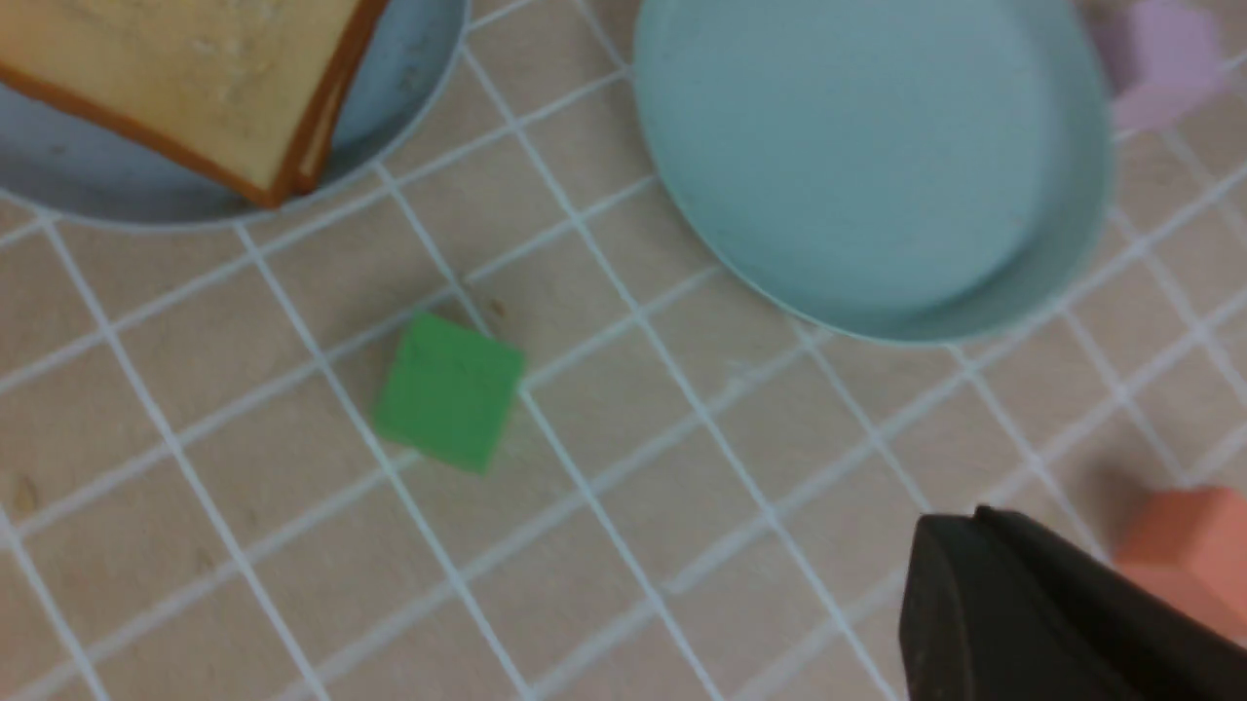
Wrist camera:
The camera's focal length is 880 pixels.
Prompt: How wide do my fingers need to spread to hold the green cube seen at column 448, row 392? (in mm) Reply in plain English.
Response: My estimate is 35 millimetres.

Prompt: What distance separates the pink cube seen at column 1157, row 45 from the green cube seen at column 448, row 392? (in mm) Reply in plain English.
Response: Straight line: 299 millimetres.

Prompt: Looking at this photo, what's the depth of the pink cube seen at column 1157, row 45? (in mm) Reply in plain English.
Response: I'd say 339 millimetres.

